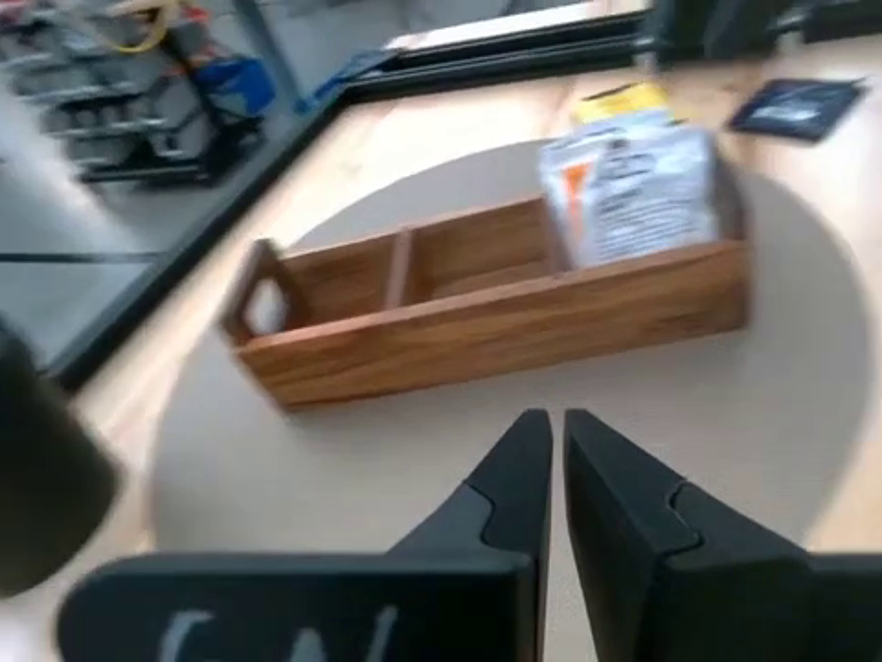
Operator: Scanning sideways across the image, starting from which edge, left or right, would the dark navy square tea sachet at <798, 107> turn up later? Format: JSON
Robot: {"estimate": "left"}
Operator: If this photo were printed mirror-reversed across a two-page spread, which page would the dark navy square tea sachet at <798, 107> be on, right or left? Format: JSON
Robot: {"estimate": "left"}
